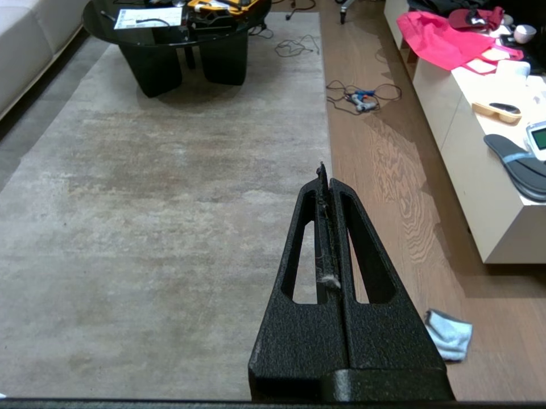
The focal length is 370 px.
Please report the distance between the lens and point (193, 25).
166.9 cm

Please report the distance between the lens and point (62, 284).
130.7 cm

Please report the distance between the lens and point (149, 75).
196.5 cm

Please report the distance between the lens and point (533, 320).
114.3 cm

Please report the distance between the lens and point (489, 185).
112.9 cm

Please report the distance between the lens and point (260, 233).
142.3 cm

